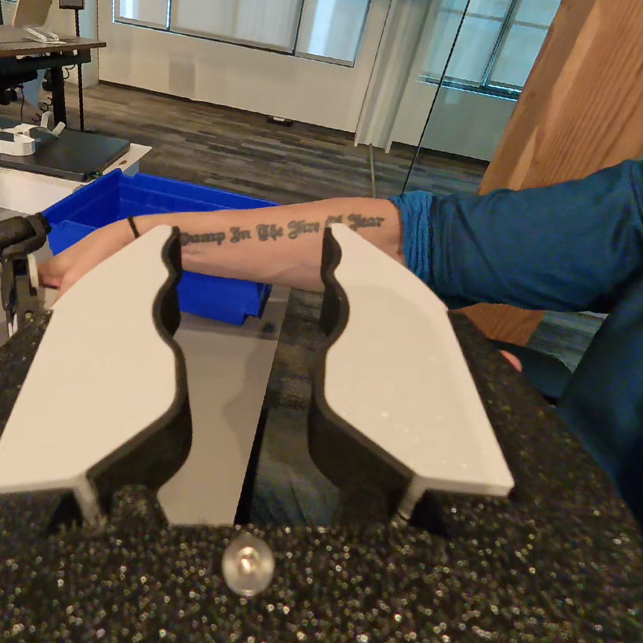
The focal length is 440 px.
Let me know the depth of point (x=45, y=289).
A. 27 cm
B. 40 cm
B
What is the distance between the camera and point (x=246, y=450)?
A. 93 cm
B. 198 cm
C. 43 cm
C
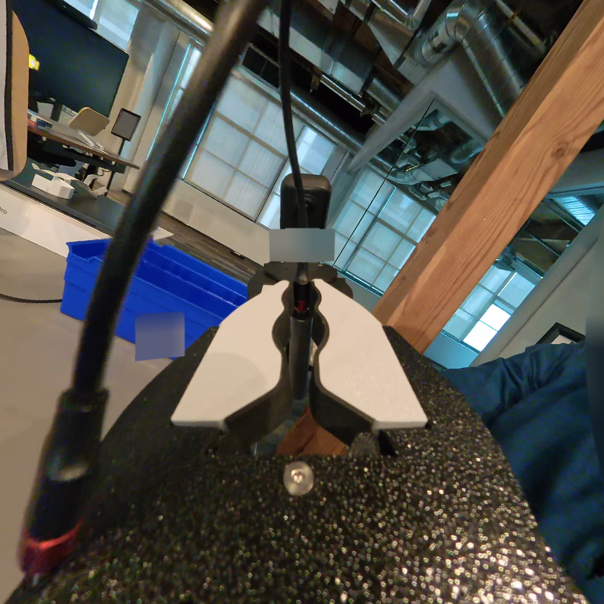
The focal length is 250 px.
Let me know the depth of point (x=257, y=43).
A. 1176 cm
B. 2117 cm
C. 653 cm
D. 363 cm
D
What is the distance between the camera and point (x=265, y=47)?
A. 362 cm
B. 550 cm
A
